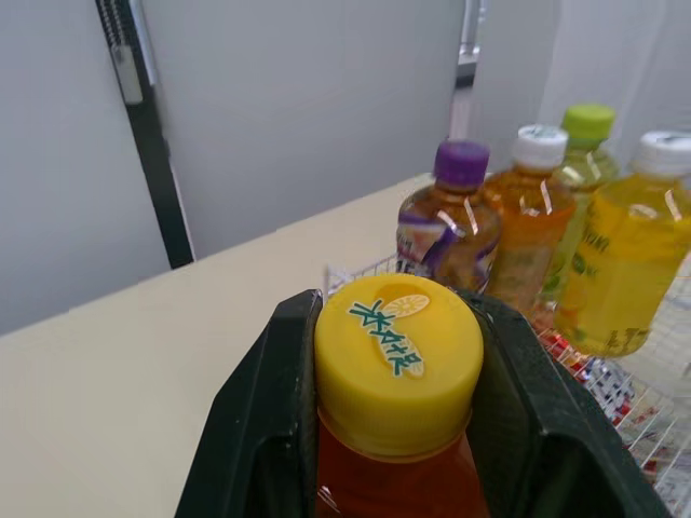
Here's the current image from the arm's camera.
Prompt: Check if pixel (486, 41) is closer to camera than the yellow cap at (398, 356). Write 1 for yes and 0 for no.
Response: 0

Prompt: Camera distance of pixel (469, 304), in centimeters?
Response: 8.5

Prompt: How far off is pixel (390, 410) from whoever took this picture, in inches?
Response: 2.7

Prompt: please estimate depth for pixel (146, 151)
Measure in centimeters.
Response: 67.7

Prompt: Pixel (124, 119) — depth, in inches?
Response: 25.2

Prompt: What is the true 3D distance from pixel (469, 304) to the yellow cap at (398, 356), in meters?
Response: 0.020

